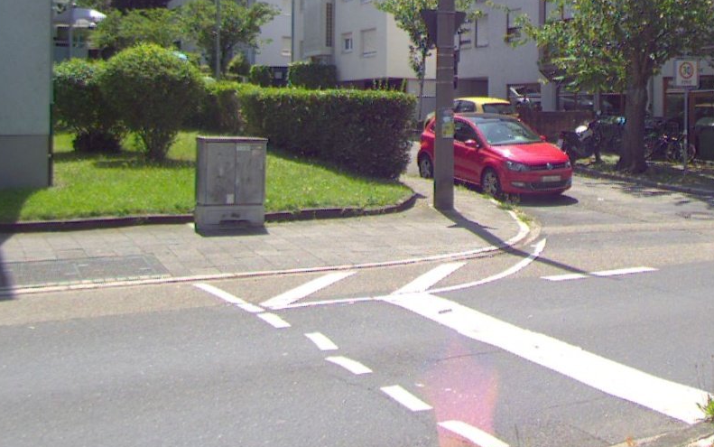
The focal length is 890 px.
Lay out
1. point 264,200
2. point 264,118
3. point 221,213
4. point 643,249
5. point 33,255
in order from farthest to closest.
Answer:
point 264,118 → point 264,200 → point 221,213 → point 643,249 → point 33,255

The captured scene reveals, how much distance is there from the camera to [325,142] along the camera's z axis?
17754mm

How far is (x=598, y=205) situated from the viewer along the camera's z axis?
15.2 metres

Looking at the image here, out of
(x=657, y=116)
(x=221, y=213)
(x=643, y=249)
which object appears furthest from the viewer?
(x=657, y=116)

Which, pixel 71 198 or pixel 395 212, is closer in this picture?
pixel 71 198

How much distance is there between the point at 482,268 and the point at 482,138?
7.69 m

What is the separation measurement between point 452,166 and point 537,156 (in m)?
1.99

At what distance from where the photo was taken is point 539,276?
8.75 metres

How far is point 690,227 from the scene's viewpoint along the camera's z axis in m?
13.1

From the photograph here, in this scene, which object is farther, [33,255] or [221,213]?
[221,213]

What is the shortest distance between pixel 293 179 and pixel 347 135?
216 cm

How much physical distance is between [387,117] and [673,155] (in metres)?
10.3

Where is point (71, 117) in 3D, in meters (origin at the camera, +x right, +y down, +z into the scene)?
(-5.75, -2.10, 18.74)

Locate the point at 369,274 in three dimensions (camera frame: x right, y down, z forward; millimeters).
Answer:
(141, 482, 9170)

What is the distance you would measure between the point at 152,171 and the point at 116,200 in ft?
9.12

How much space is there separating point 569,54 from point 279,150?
11229 mm

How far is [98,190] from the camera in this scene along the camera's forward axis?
1283 centimetres

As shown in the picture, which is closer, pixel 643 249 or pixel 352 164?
pixel 643 249

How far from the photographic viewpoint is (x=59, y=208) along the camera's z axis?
1183cm

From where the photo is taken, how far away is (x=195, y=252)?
10220 millimetres

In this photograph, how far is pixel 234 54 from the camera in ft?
195

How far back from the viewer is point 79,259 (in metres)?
9.74

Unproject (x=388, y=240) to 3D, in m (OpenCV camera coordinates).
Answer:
(0.41, 0.20, 11.25)
